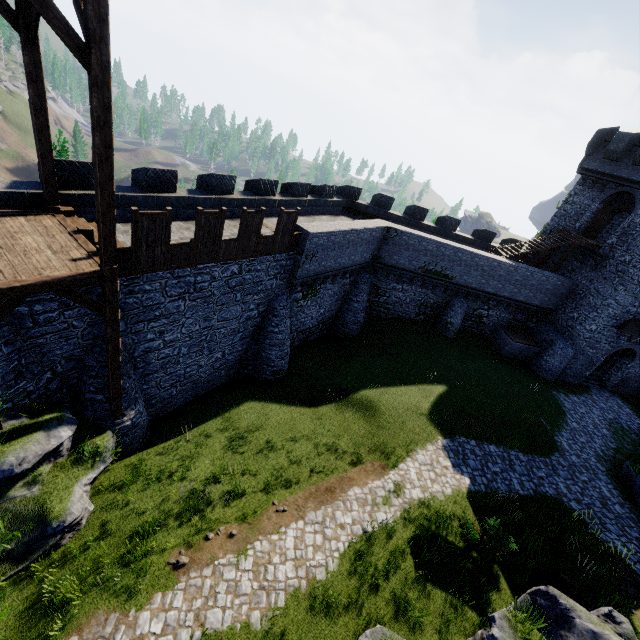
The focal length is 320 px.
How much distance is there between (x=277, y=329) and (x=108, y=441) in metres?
8.86

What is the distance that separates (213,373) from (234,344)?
190cm

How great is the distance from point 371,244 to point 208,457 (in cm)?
1531

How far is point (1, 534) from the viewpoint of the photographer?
8.59 m

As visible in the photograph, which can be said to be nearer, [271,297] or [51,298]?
[51,298]

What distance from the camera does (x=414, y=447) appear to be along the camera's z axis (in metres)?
15.5

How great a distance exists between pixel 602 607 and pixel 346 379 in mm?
13286

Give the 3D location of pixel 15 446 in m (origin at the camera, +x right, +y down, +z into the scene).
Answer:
(-8.19, 3.40, 8.61)

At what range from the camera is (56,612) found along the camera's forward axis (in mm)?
7988

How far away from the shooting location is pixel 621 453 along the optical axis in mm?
20250

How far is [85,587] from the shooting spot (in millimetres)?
8484

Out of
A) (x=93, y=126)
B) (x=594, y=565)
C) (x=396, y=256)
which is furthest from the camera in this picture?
(x=396, y=256)

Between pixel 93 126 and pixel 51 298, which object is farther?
pixel 51 298

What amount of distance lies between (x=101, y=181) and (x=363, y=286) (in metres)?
17.9

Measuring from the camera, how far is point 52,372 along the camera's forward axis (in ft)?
33.0

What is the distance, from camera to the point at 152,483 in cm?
1152

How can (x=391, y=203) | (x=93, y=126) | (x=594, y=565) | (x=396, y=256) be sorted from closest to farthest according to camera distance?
(x=93, y=126) → (x=594, y=565) → (x=396, y=256) → (x=391, y=203)

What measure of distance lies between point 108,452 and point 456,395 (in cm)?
1796

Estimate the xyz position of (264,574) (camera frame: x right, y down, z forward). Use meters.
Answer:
(-1.64, 7.51, 9.45)

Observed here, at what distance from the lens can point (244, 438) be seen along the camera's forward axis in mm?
14781

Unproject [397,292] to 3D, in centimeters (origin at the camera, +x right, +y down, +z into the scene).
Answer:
(602, -214, 2484)

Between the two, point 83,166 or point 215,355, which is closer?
point 83,166

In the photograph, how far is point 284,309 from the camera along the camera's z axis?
17250 millimetres
